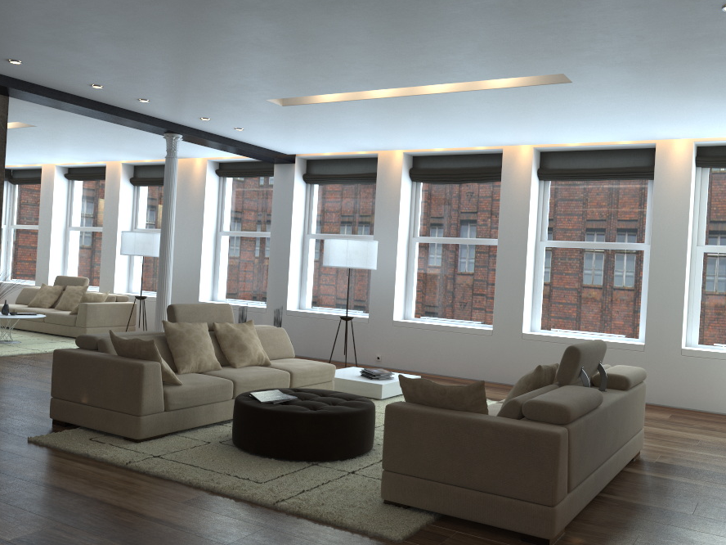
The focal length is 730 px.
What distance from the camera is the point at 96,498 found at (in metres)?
3.99

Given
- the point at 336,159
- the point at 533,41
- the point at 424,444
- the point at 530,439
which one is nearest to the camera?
the point at 530,439

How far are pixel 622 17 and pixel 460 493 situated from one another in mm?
3023

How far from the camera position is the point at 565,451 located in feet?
12.2

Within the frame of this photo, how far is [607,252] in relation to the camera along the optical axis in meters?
8.92

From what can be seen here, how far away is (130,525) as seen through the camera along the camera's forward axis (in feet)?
11.9

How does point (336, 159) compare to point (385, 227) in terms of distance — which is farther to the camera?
point (336, 159)

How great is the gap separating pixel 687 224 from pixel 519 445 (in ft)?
17.9

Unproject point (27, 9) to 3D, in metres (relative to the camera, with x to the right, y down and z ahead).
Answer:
(-2.31, -1.81, 4.98)

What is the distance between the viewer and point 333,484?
14.6 feet

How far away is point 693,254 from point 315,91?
481 cm

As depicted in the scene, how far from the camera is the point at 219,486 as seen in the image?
428cm

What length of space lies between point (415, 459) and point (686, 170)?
5775 millimetres

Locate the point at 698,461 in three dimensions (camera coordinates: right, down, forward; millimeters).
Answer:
(2624, 1480, 5680)

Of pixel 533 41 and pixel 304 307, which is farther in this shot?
pixel 304 307

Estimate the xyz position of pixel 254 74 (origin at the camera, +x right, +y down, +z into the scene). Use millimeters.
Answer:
(-947, -1734, 6332)

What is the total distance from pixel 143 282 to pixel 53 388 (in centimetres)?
760

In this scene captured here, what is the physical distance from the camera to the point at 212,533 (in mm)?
3587

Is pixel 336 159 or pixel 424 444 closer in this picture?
pixel 424 444

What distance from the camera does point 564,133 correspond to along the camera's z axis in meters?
8.11

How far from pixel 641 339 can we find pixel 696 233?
139 centimetres

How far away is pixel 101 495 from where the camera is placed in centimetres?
405

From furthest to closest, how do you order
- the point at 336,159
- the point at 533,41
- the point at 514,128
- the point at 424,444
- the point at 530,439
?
the point at 336,159, the point at 514,128, the point at 533,41, the point at 424,444, the point at 530,439
